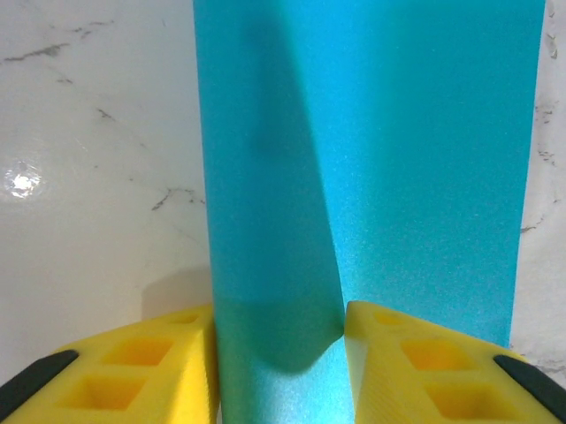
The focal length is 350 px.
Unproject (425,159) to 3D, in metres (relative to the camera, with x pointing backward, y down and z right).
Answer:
(-0.089, -0.013, 0.037)

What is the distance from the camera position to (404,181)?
0.292 feet

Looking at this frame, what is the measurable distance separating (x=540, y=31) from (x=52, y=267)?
0.137m

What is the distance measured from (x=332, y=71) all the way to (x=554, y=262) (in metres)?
0.091

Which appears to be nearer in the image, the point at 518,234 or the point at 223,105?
the point at 223,105

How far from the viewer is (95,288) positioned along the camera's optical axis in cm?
8.3

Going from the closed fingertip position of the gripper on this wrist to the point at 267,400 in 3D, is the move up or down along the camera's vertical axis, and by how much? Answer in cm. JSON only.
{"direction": "down", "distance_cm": 1.8}

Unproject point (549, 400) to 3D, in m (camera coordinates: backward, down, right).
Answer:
(-0.051, 0.028, 0.040)

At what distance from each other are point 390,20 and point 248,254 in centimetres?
6.5

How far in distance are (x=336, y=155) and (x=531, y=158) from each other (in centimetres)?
6.0

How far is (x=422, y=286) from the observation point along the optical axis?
9.6 cm

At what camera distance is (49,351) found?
84 mm

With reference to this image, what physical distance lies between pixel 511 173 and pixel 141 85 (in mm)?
99

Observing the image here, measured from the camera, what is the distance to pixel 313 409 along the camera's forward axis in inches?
3.62

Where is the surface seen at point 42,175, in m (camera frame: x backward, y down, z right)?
(-0.076, -0.008, -0.053)

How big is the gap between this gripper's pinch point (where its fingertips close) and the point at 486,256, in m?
0.061

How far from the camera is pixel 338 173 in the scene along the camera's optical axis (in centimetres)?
8.4

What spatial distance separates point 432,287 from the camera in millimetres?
97

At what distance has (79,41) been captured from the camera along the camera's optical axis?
7.3cm

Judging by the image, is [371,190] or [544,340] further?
[544,340]

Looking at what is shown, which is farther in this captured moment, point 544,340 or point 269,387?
point 544,340

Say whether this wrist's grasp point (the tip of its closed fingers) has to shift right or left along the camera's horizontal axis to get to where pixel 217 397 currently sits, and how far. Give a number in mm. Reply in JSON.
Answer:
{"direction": "left", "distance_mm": 17}

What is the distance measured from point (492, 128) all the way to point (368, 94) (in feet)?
0.122

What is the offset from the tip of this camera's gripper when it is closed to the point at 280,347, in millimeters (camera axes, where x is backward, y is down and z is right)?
(10, 4, -1)

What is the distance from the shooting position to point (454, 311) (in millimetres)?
100
